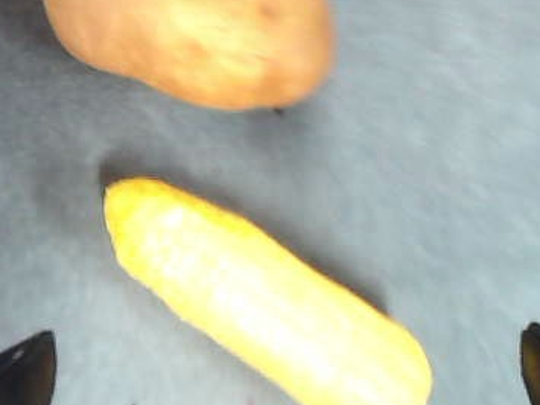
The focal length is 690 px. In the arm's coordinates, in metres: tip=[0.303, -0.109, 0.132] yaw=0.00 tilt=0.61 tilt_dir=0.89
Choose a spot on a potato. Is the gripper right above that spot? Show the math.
Potato: at (190, 0)
Where the gripper would land: (152, 319)
Gap right in the image ≈ -0.002 m
Gap up in the image ≈ 0.094 m
Image right, in the arm's axes = (cos(yaw), sin(yaw)) = (cos(0.00), sin(0.00)) = (1.000, 0.000)
Image up, in the arm's axes = (-sin(yaw), cos(yaw)) = (0.000, 1.000)
Move = gap right × image right + gap up × image up = -0.002 × (1.000, 0.000) + 0.094 × (0.000, 1.000) = (-0.002, 0.094) m
Target = tip + move = (0.303, -0.109) + (-0.002, 0.094) = (0.301, -0.015) m
Distance to move = √((-0.002)² + 0.094²) = 0.094 m
Lined up (within 0.02 m)? 0.094 ≥ 0.02, so no
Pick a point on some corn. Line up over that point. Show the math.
Corn: at (266, 308)
Where the gripper would land: (152, 319)
Gap right in the image ≈ 0.028 m
Gap up in the image ≈ 0.004 m
Image right, in the arm's axes = (cos(yaw), sin(yaw)) = (cos(0.00), sin(0.00)) = (1.000, 0.000)
Image up, in the arm's axes = (-sin(yaw), cos(yaw)) = (0.000, 1.000)
Move = gap right × image right + gap up × image up = 0.028 × (1.000, 0.000) + 0.004 × (0.000, 1.000) = (0.028, 0.004) m
Target = tip + move = (0.303, -0.109) + (0.028, 0.004) = (0.331, -0.105) m
Distance to move = √(0.028² + 0.004²) = 0.028 m
Lined up to begin with (within 0.02 m)? 0.028 ≥ 0.02, so no
